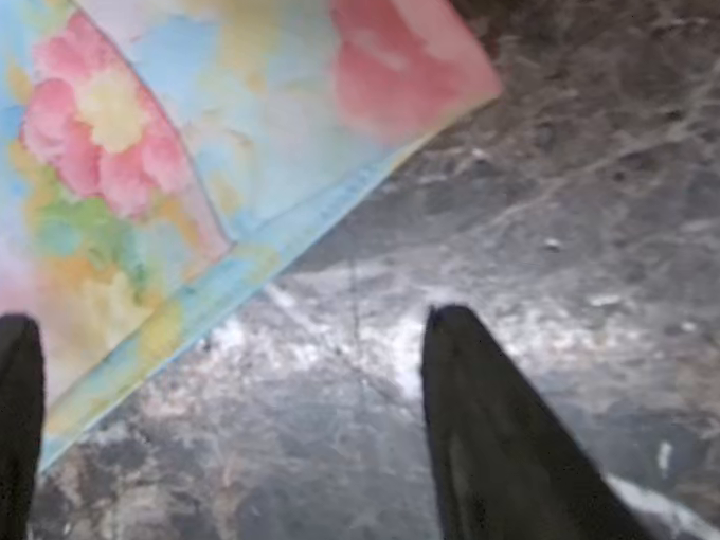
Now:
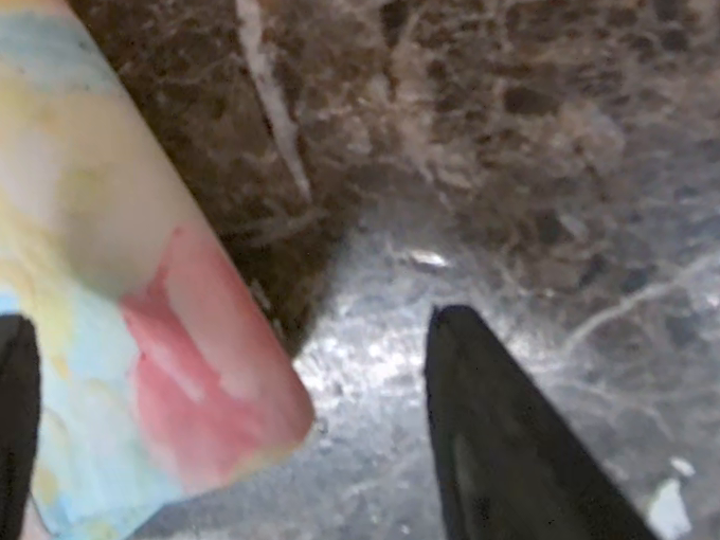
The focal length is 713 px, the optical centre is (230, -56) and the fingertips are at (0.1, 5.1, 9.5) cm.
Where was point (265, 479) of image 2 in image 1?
[420, 204]
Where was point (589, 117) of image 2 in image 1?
out of view
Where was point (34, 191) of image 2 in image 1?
out of view
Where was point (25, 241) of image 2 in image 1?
out of view
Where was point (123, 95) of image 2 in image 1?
out of view
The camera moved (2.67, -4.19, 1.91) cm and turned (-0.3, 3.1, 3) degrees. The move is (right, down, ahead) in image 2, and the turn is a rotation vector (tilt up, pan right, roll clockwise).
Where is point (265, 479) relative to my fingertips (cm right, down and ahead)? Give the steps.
Match in image 1: (420, 204)
Lens distortion: small
With the camera's turn undone = (420, 204) rotated by (0.3, -3.1, -3) degrees = (392, 187)
Parallax in y = 187 − 479 = -292 px
Pixels from centre = 187 − (-56) = 243 px
Depth = (focal length × move down − pixels from centre × move ahead) ÷ parallax = (713 × (-4.19) − 243 × 1.91) ÷ (-292) = (-2987.47 − 464.13) ÷ (-292) = -3451.6 ÷ (-292) = 11.8 cm
Right of the camera ≈ 0.6 cm
Down from the camera ≈ 8.3 cm
From the fingertips = (right, down, depth) − fingertips = (0.6, 8.3, 11.8) − (0.1, 5.1, 9.5) = (0.5, 3.2, 2.3) cm
Between the fingers? no
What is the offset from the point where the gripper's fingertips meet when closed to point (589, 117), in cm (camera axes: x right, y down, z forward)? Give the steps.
Match in image 1: out of view, so can't triangulate
Estimated depth ≈ 10.4 cm
Right of the camera ≈ 5.2 cm
Down from the camera ≈ 2.3 cm
From the fingertips = (right, down, depth) − fingertips = (5.2, 2.3, 10.4) − (0.1, 5.1, 9.5) = (5.1, -2.8, 0.9) cm
Between the fingers? no
